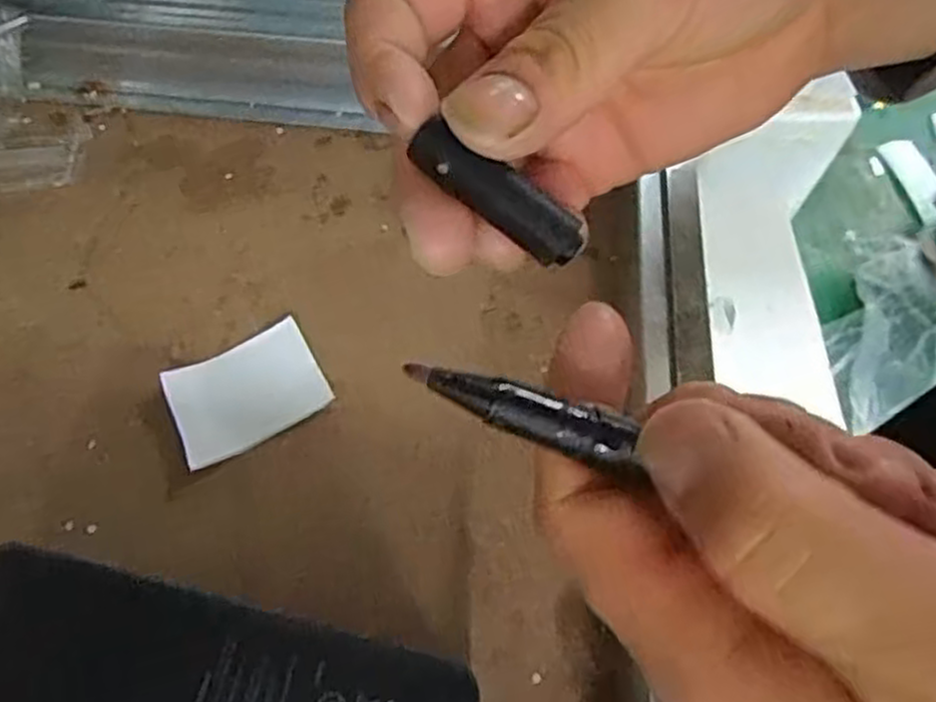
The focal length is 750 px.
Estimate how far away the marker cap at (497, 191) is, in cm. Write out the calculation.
Endpoints: (415, 132), (579, 254)
Actual size ≈ 4.3 cm
Size in the image = √((579 - 415)² + (254 - 132)²) = 204 px
Distance from the camera = focal length × actual size / size in the image = 750 × 4.3 / 204 = 15.8 cm
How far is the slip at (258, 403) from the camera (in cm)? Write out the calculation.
Endpoints: (175, 425), (316, 361)
Actual size ≈ 5.5 cm
Size in the image = √((316 - 175)² + (425 - 361)²) = 155 px
Distance from the camera = focal length × actual size / size in the image = 750 × 5.5 / 155 = 26.6 cm
